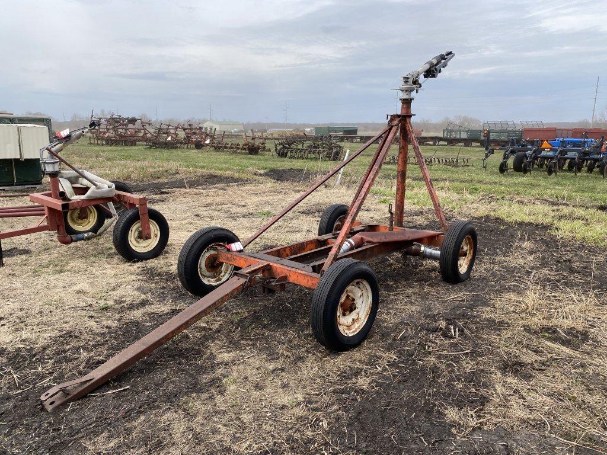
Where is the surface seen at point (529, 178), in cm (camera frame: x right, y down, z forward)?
(831, -182, 1625)

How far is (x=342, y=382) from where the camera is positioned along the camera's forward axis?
3105mm

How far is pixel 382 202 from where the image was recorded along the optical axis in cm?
1020

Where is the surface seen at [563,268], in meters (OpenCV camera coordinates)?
(3.34, 0.52, 5.67)

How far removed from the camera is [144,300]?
14.9ft

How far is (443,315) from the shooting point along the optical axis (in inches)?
166

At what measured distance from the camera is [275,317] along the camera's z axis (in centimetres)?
416

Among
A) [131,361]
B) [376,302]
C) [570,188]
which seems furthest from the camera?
[570,188]

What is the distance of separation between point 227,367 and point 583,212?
8.45 m

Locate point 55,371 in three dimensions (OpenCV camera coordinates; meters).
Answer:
(-1.81, 1.05, 3.23)

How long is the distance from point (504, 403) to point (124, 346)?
2.86 metres

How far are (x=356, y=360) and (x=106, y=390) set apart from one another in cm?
178

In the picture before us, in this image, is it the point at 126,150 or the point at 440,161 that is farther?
the point at 126,150

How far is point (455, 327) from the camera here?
3955mm

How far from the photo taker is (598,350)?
3580 mm

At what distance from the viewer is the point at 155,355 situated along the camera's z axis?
3.44 metres

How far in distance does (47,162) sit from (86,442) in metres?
3.87

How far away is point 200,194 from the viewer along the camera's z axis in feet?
37.2

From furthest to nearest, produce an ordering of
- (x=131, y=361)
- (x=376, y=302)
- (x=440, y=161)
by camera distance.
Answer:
(x=440, y=161) > (x=376, y=302) > (x=131, y=361)

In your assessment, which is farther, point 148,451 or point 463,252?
point 463,252

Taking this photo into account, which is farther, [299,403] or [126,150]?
[126,150]

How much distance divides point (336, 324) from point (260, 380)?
0.70 meters

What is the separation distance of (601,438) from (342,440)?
151 centimetres
